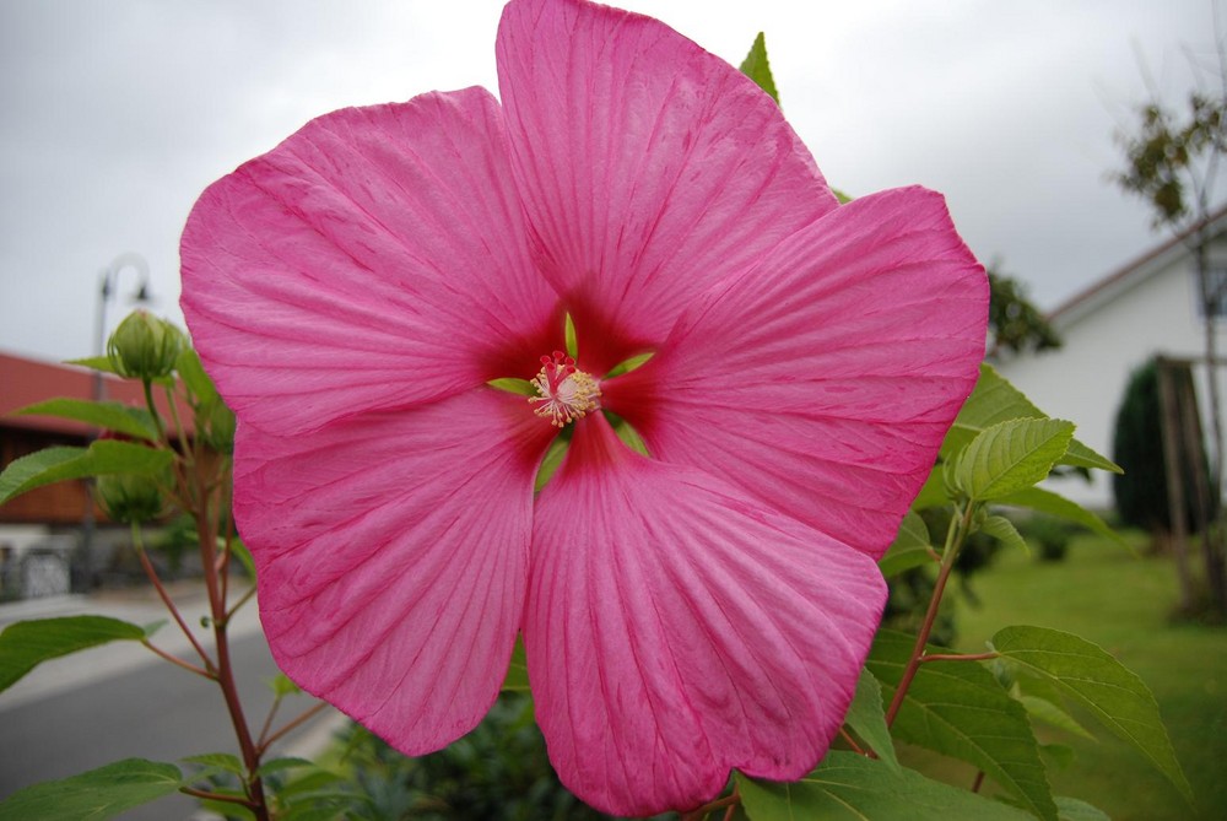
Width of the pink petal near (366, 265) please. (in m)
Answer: I'd put it at 0.093 m.
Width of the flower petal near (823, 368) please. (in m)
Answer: Close to 0.092 m.
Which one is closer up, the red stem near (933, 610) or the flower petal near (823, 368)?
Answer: Closer: the flower petal
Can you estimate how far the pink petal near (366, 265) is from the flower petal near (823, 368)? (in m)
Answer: 0.125 m
